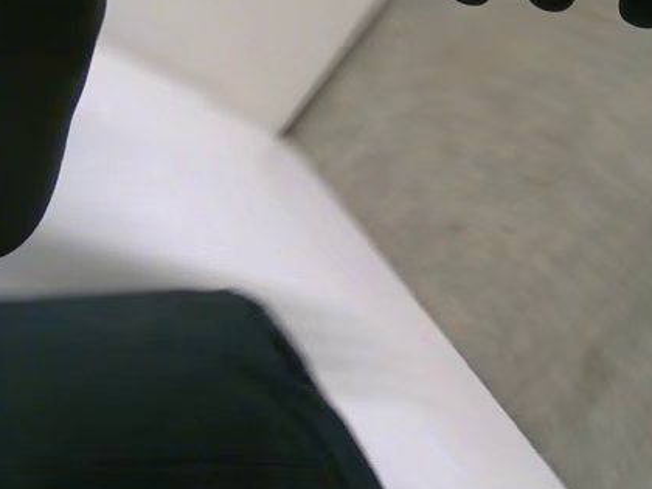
**Question:** In the actual world, the spot at pixel 390,477 is how far from the spot at pixel 62,291? (Unit: inches) Digits only.
**Answer:** 9.6

**Question:** depth from camera for the spot at pixel 485,166
(Unit: inches) Digits only.
**Answer:** 29.7

**Question:** quick check: the spot at pixel 651,348 or the spot at pixel 390,477 closer to cam?
**Answer:** spot at pixel 390,477

